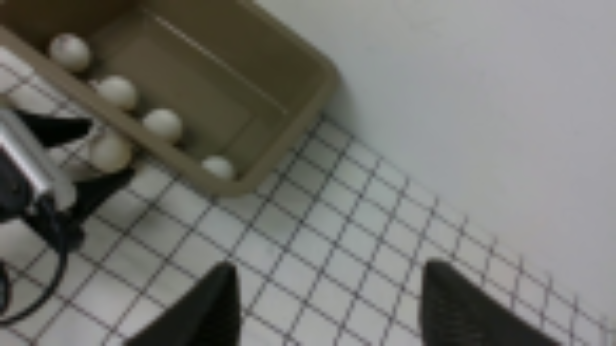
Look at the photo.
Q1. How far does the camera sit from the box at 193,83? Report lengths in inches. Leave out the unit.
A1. 21.4

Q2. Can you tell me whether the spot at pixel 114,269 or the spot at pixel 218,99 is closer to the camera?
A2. spot at pixel 114,269

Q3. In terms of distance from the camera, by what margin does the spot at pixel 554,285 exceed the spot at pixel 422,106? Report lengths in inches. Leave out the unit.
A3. 4.0

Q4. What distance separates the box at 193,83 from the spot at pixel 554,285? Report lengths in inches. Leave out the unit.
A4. 22.2

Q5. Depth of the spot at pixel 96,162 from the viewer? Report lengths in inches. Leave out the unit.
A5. 17.6

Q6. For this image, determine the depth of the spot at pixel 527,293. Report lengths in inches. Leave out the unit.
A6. 23.5

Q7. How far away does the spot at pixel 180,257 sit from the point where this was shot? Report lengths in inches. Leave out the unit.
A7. 17.8

